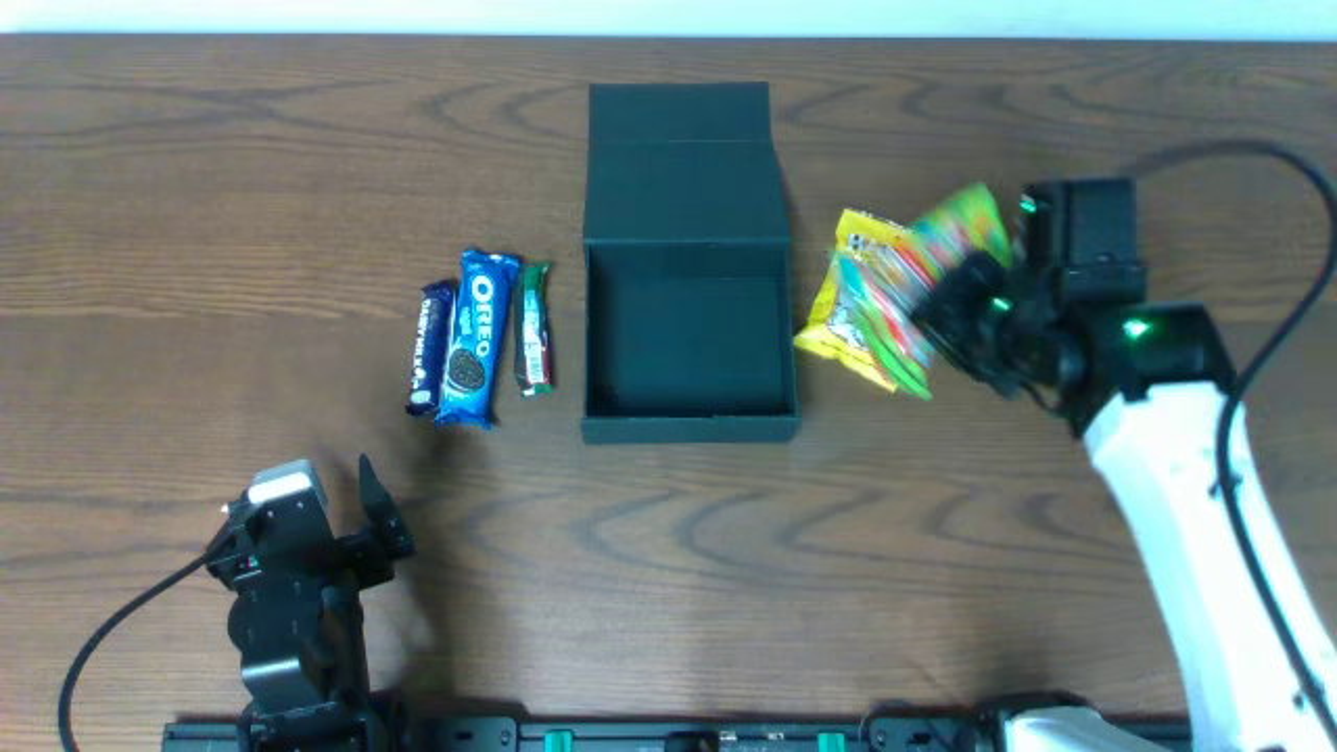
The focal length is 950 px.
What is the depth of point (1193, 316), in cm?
51.1
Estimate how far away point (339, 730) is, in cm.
62.4
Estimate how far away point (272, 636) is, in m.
0.571
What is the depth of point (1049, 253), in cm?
58.1
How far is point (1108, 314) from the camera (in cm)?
51.4
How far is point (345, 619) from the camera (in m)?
0.665
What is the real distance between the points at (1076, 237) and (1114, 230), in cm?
2.2
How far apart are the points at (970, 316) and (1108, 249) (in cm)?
12.7
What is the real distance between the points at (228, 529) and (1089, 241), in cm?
62.2
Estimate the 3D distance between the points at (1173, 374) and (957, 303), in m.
0.198
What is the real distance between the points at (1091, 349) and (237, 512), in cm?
60.7
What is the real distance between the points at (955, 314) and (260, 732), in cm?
54.4
